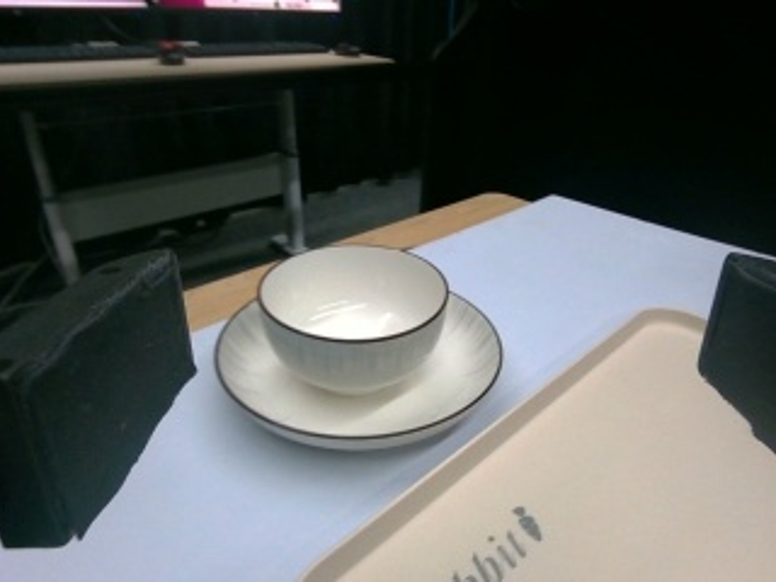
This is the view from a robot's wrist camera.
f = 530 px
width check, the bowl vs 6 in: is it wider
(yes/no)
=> No
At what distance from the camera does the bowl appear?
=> Approximately 14.7 in
